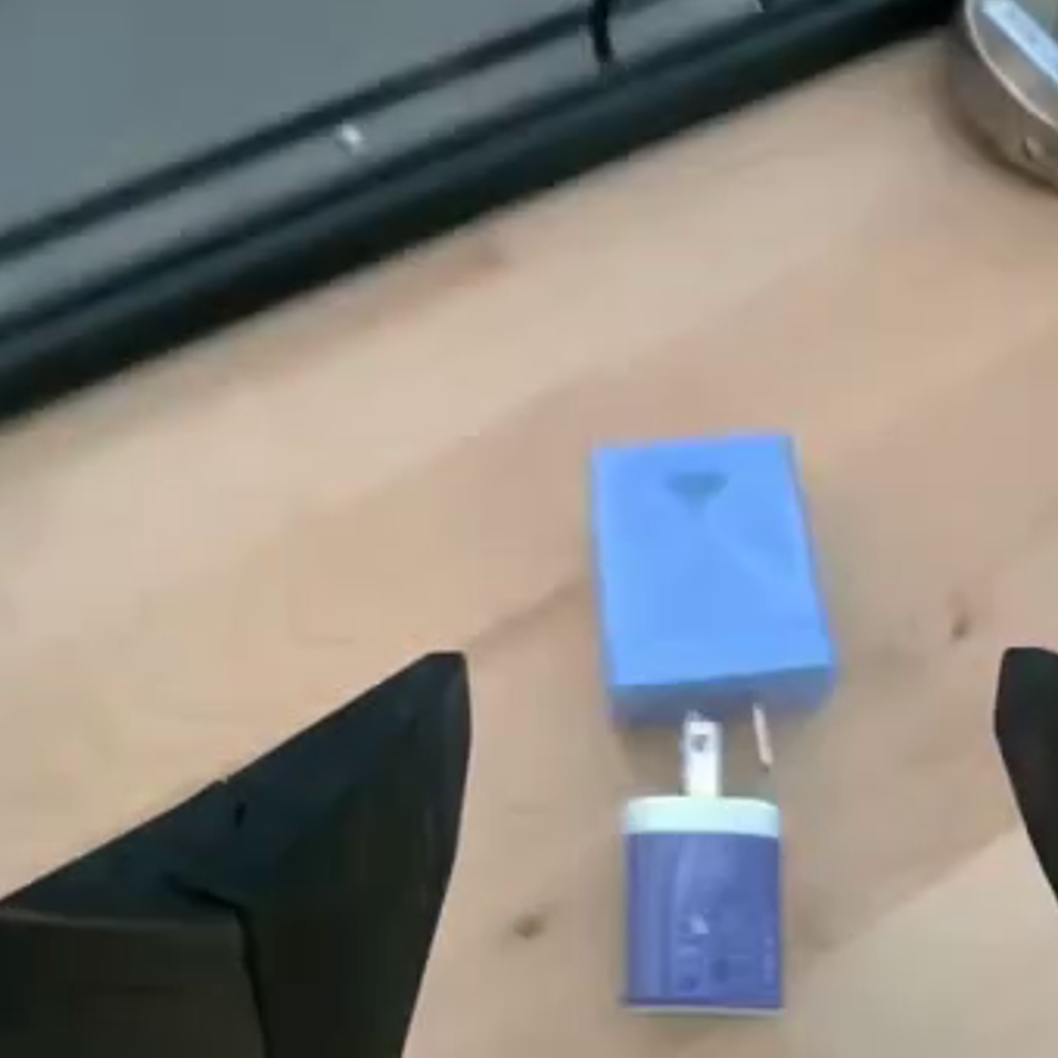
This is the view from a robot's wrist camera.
Tell me how wide the light blue block at column 714, row 623 is.
A. 25 millimetres
B. 44 millimetres
C. 78 millimetres
B
